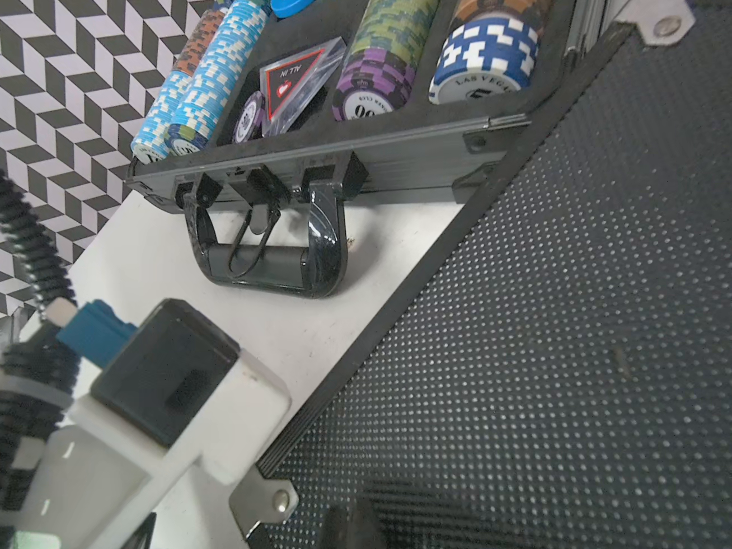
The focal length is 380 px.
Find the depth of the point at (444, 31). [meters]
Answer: 0.205 m
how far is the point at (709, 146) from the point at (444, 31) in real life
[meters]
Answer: 0.136 m
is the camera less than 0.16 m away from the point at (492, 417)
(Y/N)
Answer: Y
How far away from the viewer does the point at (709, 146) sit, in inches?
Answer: 4.3 in
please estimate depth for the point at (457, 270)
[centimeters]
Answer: 12.1 cm
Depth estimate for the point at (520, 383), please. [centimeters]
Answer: 9.9 cm
